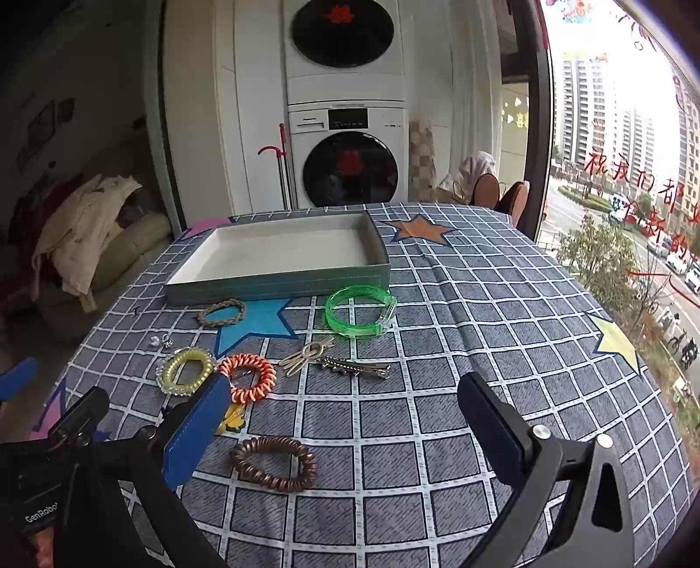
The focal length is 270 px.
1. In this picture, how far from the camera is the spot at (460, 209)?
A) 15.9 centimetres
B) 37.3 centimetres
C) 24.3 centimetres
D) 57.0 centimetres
D
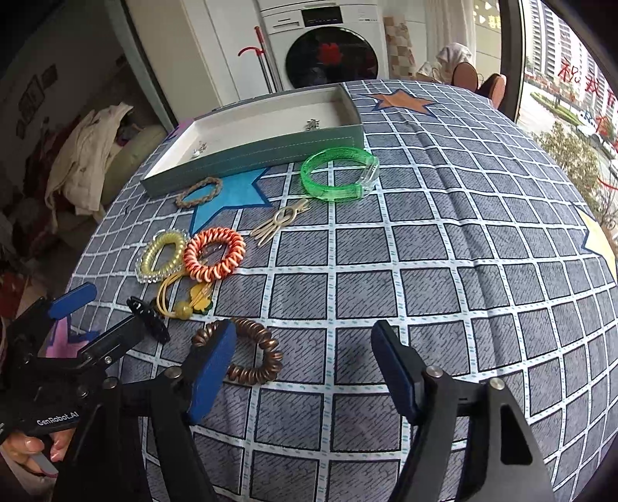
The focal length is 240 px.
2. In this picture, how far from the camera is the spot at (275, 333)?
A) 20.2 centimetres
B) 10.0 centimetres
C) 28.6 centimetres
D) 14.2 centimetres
D
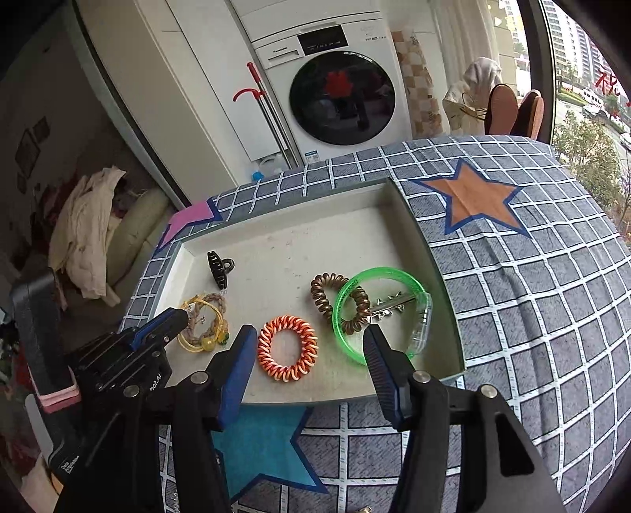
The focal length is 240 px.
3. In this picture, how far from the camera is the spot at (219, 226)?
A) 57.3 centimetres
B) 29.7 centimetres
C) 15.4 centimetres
B
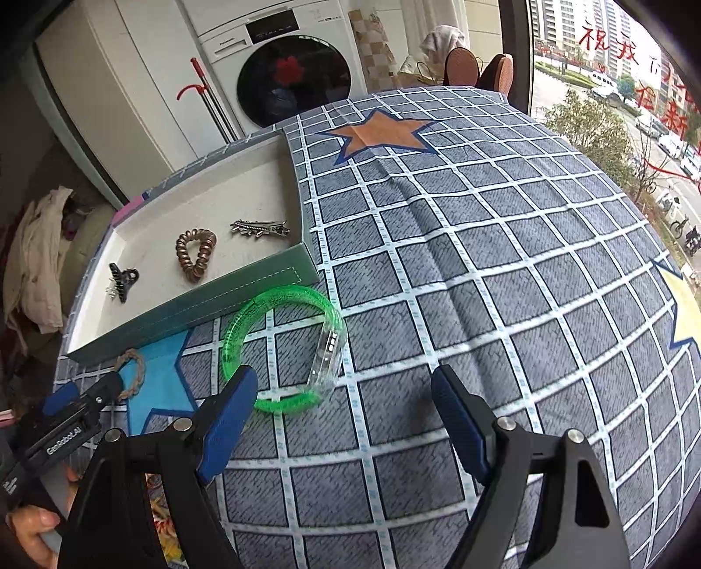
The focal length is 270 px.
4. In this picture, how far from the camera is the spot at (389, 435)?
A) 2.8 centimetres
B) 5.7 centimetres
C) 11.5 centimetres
C
